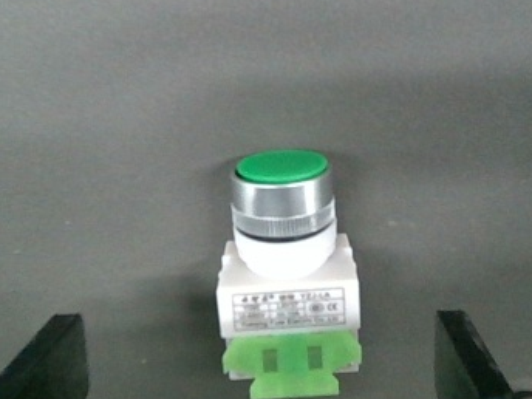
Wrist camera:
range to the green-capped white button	15.5 cm
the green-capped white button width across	3.7 cm
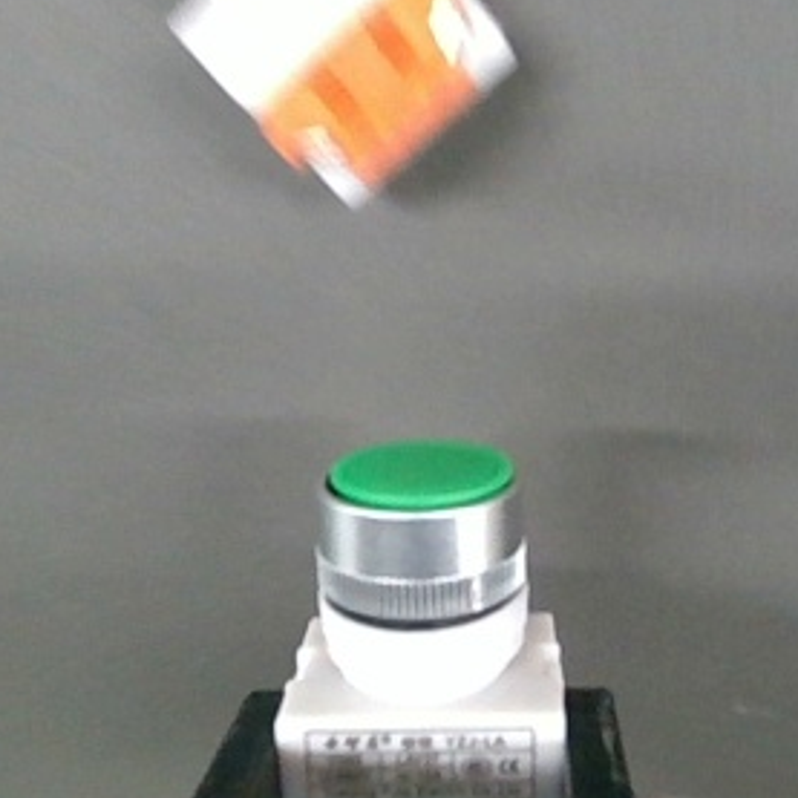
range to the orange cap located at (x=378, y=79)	16.8 cm
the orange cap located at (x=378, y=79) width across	2.0 cm
